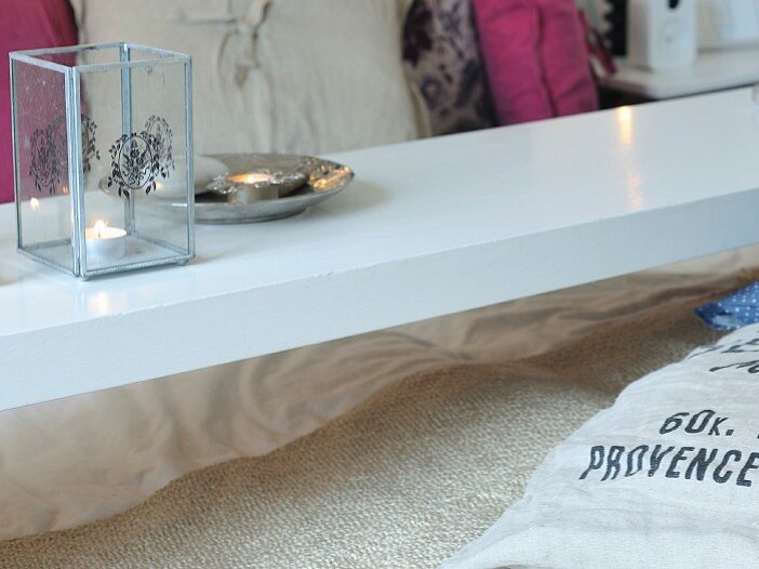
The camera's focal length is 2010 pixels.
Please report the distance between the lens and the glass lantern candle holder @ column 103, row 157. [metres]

1.67 meters

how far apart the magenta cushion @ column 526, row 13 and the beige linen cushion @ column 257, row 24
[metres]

0.42 meters

